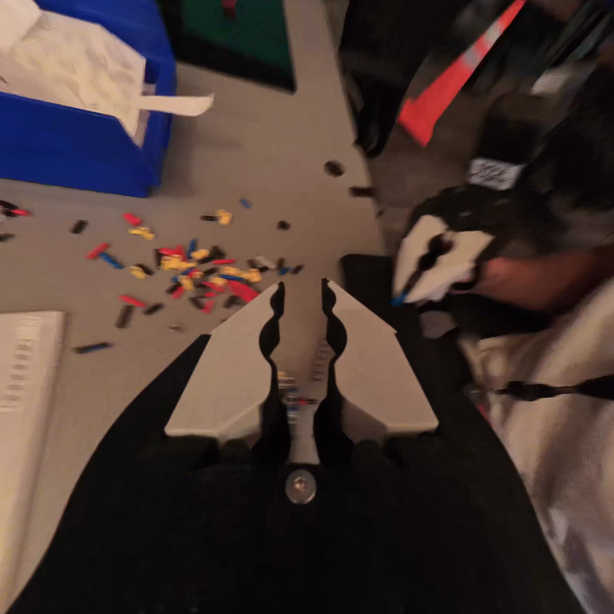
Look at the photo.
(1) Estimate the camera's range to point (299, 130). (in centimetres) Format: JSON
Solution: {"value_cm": 43.9}
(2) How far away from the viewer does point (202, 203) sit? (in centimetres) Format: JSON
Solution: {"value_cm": 32.6}
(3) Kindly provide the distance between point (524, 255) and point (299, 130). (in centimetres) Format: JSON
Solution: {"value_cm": 178.9}
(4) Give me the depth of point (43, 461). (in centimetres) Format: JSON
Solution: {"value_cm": 19.4}
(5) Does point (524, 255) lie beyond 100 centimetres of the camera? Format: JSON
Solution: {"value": true}
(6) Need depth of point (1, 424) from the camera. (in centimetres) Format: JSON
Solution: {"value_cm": 19.4}
